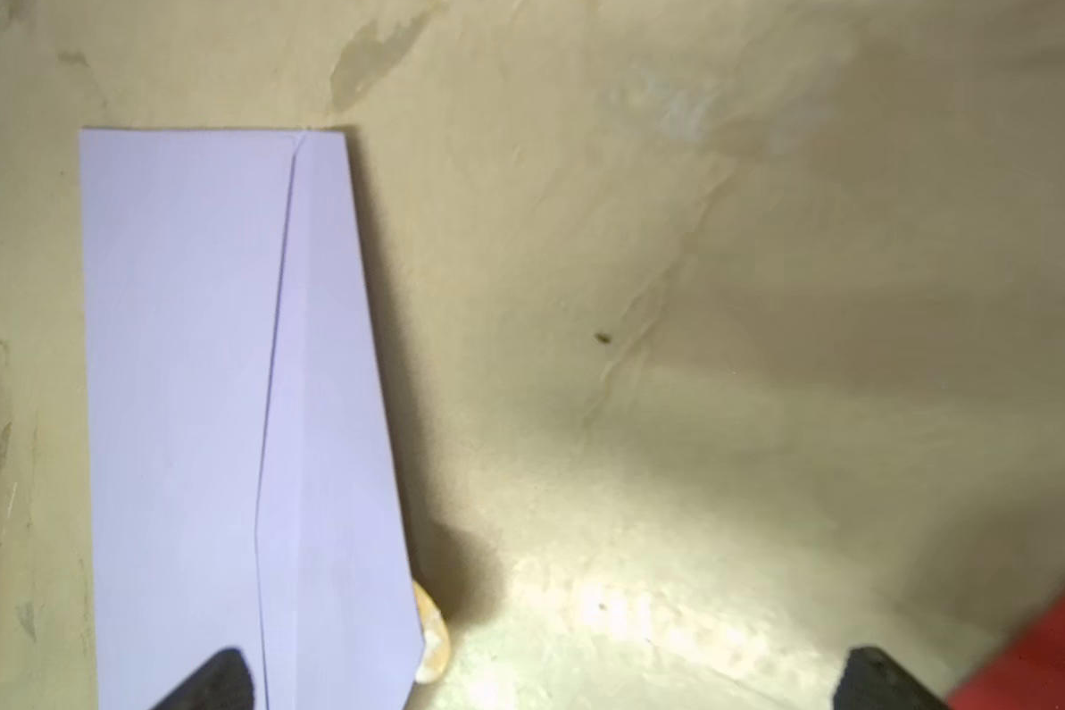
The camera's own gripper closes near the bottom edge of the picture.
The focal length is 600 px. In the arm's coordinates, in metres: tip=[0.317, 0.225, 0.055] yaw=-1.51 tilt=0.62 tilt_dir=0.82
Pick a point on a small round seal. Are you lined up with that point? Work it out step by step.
Small round seal: pixel (432, 645)
Going straight down, the gripper lands at: (631, 599)
Offset right in the image ≈ -0.055 m
Offset up in the image ≈ -0.023 m
Image right, in the arm's axes = (cos(yaw), sin(yaw)) = (cos(-1.51), sin(-1.51)) = (0.061, -0.998)
Image up, in the arm's axes = (-sin(yaw), cos(yaw)) = (0.998, 0.061)
Move = offset right × image right + offset up × image up = -0.055 × (0.061, -0.998) + (-0.023) × (0.998, 0.061) = (-0.026, 0.053) m
New position = tip + move = (0.317, 0.225) + (-0.026, 0.053) = (0.291, 0.278) m
Distance to move = √((-0.026)² + 0.053²) = 0.059 m
Lined up (within 0.02 m)? 0.059 ≥ 0.02, so no
